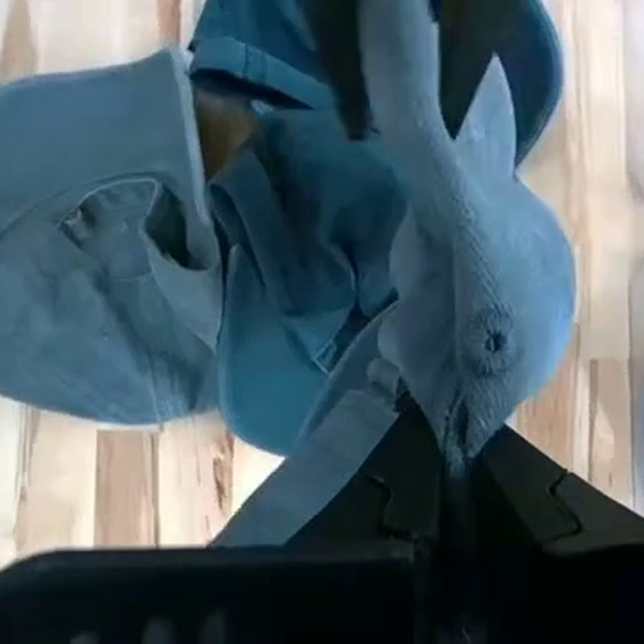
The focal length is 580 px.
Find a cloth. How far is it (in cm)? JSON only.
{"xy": [254, 43], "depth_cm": 35.4}
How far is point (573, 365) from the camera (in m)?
0.365
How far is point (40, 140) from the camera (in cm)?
35.7
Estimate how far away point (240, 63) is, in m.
0.326
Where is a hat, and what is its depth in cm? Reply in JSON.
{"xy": [72, 319], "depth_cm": 35.0}
